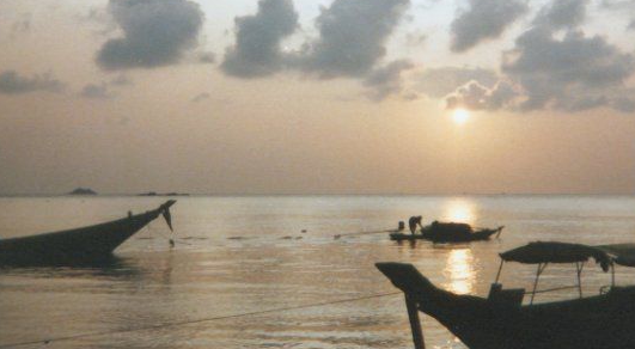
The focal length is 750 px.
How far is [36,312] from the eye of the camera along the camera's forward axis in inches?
1047

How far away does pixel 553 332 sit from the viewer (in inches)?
610

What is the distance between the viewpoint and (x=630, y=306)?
1869cm

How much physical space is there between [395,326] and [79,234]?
1169 inches

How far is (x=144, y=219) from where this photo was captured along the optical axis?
171ft

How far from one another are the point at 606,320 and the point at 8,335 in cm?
1638

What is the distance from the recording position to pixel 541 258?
16.9 m

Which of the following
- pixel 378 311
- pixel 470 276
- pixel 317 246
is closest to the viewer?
pixel 378 311

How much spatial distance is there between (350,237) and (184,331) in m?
57.3

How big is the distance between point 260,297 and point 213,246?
119 feet

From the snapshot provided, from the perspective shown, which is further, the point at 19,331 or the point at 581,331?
the point at 19,331

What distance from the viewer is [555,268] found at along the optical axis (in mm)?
44500

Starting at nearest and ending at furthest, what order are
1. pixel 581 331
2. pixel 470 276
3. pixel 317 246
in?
pixel 581 331, pixel 470 276, pixel 317 246

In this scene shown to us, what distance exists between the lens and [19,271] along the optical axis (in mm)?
42351

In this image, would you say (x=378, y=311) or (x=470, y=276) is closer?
(x=378, y=311)

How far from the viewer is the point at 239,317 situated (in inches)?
1002

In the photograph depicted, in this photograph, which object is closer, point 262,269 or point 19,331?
point 19,331

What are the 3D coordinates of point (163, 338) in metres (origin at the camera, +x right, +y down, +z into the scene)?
(-4.34, 4.65, 21.17)

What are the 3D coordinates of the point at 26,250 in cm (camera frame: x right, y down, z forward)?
(-1708, 452, 4491)

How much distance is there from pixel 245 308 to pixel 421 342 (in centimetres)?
1472

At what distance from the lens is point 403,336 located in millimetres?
21417

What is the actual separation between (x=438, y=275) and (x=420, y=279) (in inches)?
1107

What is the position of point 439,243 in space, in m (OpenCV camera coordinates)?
(11.50, 6.50, 69.93)
